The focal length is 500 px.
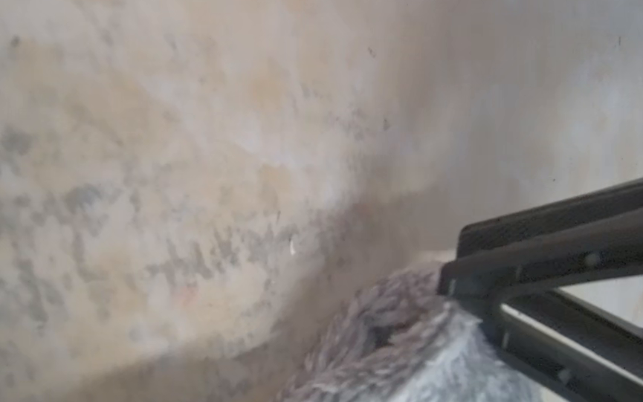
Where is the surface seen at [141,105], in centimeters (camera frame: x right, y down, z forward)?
(-3.7, -1.8, 10.0)

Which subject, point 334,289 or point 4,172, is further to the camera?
point 334,289

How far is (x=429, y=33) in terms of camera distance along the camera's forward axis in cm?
17.2

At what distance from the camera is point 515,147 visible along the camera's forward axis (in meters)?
0.21

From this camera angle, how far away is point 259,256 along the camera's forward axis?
11.8cm

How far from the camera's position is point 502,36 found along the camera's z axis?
205mm

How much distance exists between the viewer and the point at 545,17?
0.762 feet

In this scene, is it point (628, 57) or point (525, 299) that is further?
point (628, 57)

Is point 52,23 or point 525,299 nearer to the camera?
point 52,23

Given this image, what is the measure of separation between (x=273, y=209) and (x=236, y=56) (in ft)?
0.11

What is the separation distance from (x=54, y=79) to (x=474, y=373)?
115 mm

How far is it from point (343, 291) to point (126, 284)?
0.06 m

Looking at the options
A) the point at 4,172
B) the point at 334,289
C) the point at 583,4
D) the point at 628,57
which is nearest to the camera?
the point at 4,172

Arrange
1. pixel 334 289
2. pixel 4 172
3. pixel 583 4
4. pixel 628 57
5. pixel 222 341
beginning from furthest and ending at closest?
pixel 628 57 → pixel 583 4 → pixel 334 289 → pixel 222 341 → pixel 4 172

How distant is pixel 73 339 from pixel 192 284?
0.090 ft

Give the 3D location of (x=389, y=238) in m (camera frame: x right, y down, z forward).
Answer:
(0.019, 0.012, 0.153)

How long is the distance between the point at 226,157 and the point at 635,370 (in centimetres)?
11.2

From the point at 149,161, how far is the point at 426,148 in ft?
0.31

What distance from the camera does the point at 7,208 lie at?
0.263 feet

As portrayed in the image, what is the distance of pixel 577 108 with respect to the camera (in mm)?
254

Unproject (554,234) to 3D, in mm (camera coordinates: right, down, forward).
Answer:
(53, 8, 127)

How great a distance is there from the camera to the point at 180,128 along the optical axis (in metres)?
0.11

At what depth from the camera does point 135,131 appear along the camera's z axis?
0.10 meters
